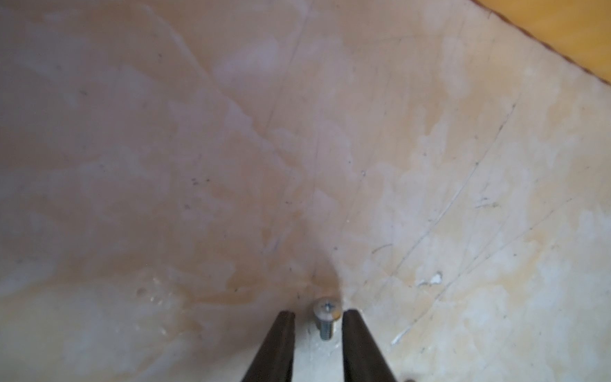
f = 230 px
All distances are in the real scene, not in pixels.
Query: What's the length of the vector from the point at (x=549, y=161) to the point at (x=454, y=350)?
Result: 10.9cm
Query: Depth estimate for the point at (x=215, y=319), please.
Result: 9.2cm
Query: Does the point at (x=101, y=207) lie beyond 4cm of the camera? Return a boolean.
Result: true
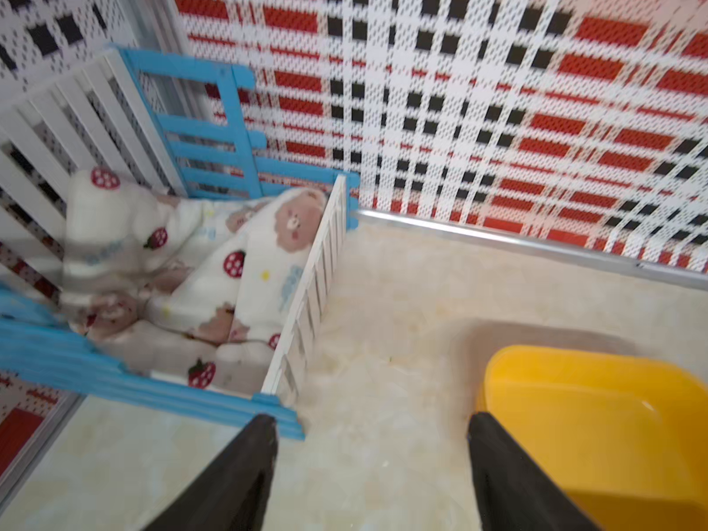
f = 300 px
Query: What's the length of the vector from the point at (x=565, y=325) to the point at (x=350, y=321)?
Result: 29.7cm
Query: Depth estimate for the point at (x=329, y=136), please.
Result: 48.0cm
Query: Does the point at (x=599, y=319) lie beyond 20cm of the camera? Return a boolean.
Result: true
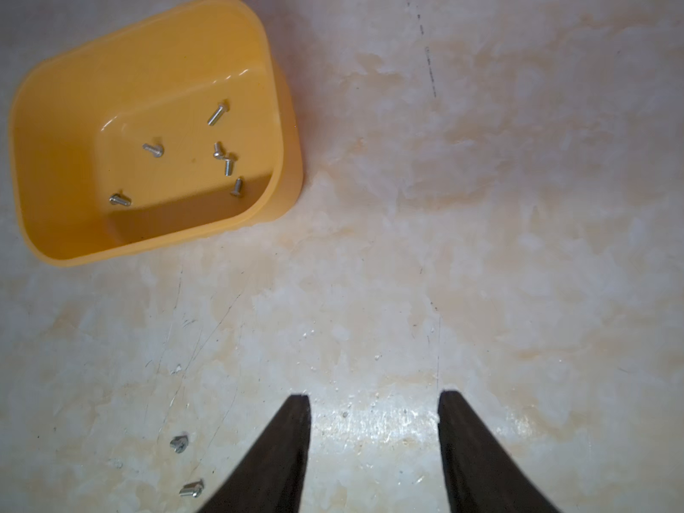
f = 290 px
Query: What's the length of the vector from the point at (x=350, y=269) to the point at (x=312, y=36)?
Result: 20.9cm
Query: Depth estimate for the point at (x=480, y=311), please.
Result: 23.1cm
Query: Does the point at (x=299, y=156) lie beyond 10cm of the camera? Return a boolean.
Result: true
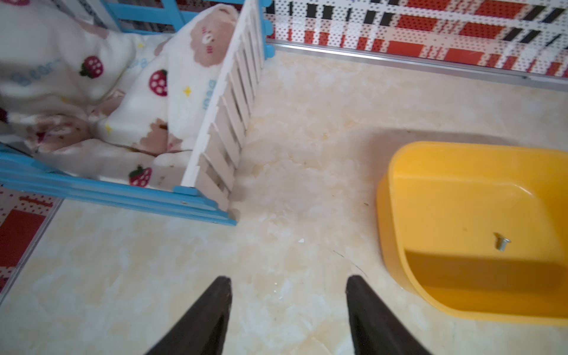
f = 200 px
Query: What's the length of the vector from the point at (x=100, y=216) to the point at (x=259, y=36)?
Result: 33.0cm
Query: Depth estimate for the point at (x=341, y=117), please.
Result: 32.5cm
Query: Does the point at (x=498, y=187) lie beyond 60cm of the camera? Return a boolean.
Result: false
